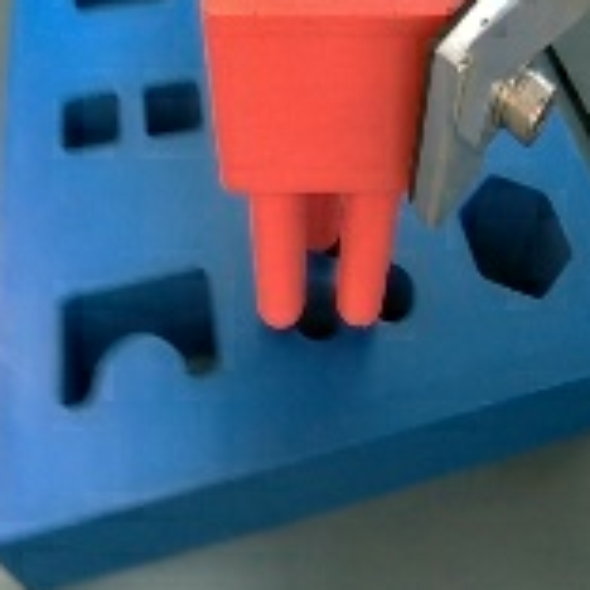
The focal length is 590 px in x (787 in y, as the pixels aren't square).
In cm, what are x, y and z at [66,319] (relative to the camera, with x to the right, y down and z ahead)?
(-7.8, 0.6, 20.6)

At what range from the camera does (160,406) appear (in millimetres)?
191

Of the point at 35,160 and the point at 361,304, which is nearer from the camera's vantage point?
the point at 361,304

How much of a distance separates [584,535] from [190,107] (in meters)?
0.207

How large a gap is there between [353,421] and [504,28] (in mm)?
115

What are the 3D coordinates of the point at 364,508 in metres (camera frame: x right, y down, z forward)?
(0.027, 0.061, 0.231)

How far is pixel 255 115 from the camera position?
121mm

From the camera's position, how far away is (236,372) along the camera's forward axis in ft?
0.645

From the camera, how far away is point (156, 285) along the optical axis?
0.213 m

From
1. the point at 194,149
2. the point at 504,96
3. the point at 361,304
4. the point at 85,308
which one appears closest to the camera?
the point at 504,96

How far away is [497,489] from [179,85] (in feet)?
0.592

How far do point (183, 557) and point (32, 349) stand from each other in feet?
0.255

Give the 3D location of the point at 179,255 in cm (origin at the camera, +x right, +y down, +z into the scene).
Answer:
(-4.1, -1.1, 21.3)

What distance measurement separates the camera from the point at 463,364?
20.1 cm

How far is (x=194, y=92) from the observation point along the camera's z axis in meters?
0.251

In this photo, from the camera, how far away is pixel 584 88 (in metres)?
0.317

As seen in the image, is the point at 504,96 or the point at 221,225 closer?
the point at 504,96

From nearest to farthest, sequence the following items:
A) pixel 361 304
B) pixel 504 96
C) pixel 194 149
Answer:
pixel 504 96 < pixel 361 304 < pixel 194 149

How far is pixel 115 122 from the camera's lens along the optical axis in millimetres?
253

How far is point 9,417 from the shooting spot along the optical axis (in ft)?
0.615

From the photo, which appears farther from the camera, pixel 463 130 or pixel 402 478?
pixel 402 478

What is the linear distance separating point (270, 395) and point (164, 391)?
0.111 ft
